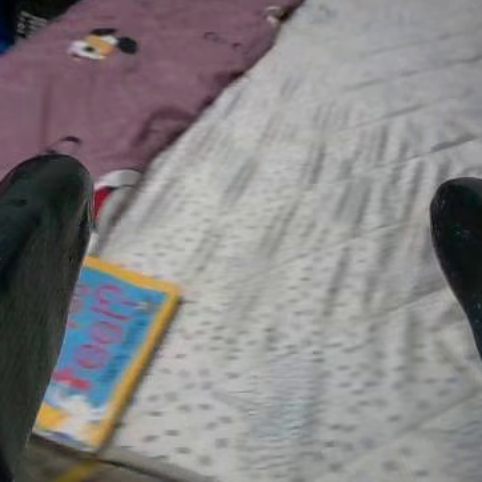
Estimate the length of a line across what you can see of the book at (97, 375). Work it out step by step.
True size ≈ 16.9 cm
Edges: (72, 448), (135, 271)
Apparent size = √((135 − 72)² + (448 − 271)²) = 188 px
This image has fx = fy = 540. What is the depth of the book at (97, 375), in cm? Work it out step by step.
Depth = focal length × true size / apparent size = 540 × 16.9 / 188 = 48.5 cm
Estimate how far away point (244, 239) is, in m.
0.59
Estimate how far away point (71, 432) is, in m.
0.41
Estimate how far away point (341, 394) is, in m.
0.44
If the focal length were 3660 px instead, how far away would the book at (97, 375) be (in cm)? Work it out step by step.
Depth = focal length × true size / apparent size = 3660 × 16.9 / 188 = 329.0 cm
